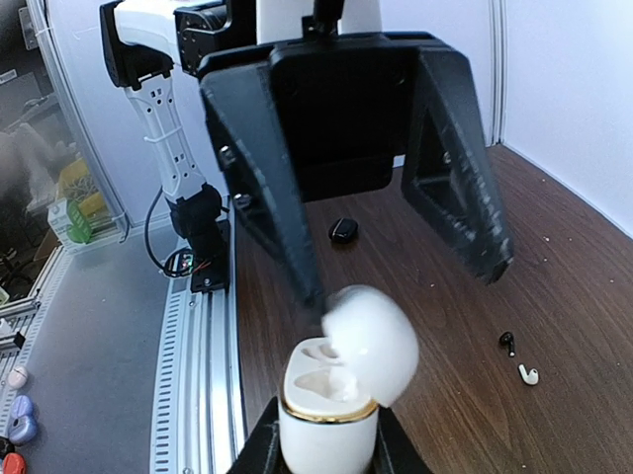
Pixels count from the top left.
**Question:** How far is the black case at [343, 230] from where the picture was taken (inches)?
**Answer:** approx. 22.5 in

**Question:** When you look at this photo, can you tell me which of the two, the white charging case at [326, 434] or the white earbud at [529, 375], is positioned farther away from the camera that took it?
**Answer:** the white earbud

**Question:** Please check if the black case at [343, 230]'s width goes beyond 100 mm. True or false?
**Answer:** false

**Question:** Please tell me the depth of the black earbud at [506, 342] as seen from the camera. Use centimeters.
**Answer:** approx. 35.9 cm

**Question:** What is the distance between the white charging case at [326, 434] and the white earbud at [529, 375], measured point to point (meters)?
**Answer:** approx. 0.368 m

